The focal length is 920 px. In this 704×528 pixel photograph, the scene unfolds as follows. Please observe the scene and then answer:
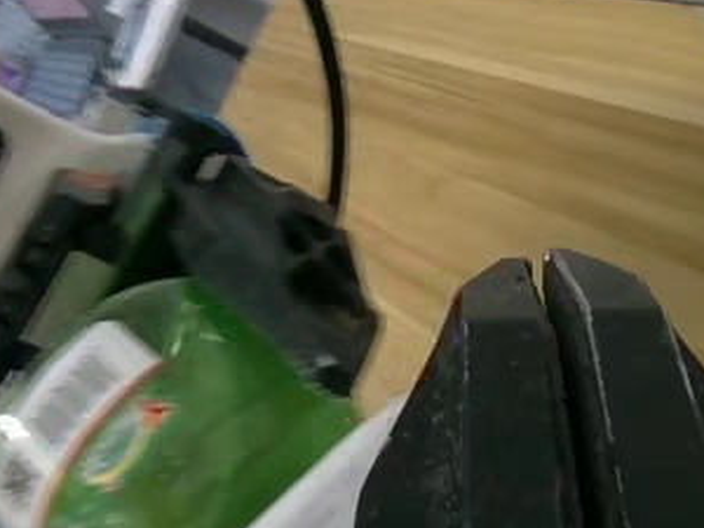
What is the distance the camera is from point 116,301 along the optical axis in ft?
0.566

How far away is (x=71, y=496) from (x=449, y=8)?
454 mm

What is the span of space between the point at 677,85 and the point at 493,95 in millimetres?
119

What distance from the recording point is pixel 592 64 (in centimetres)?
43.9

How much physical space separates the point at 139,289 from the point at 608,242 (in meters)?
0.272

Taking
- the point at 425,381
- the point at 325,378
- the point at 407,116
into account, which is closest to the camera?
the point at 425,381

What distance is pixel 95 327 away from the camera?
0.167m

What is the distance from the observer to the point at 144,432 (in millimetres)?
151

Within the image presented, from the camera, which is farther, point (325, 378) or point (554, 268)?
point (325, 378)

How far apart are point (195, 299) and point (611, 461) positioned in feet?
0.354

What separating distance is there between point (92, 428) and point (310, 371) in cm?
3.7

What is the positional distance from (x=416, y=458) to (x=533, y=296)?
21 millimetres

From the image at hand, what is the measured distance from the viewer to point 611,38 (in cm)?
43.4

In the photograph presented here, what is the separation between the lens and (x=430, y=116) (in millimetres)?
529

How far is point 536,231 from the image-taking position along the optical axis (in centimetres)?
43.4

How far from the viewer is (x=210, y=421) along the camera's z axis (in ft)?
0.494

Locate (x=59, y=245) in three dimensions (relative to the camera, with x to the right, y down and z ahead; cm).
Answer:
(-5.9, -0.4, 19.4)

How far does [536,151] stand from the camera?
0.451 meters

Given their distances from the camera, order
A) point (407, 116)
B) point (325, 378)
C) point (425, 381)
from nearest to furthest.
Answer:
point (425, 381) < point (325, 378) < point (407, 116)

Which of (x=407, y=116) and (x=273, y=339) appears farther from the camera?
(x=407, y=116)

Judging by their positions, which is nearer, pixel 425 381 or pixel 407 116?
pixel 425 381

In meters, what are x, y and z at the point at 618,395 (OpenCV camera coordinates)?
(0.020, 0.010, 0.070)

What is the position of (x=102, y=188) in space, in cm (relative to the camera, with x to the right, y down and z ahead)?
(-5.2, -1.6, 19.9)
